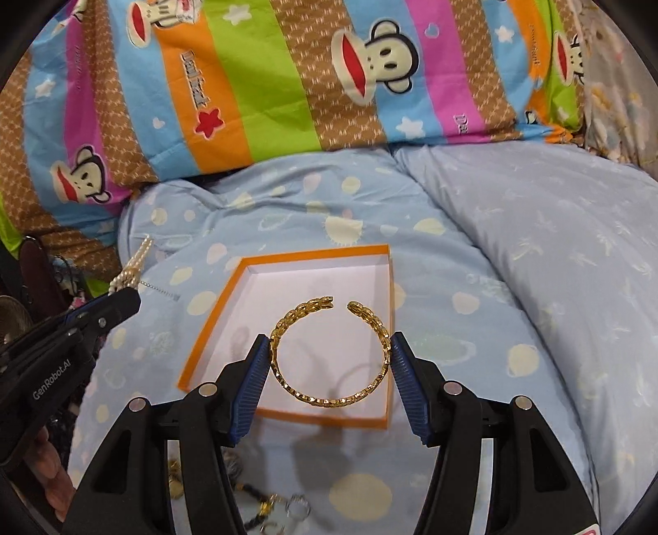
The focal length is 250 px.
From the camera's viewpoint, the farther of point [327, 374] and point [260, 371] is point [327, 374].
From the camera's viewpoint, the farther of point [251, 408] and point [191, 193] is point [191, 193].
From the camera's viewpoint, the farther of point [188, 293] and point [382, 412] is point [188, 293].
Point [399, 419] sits 0.178 meters from the camera.
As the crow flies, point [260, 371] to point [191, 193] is 0.585 meters.
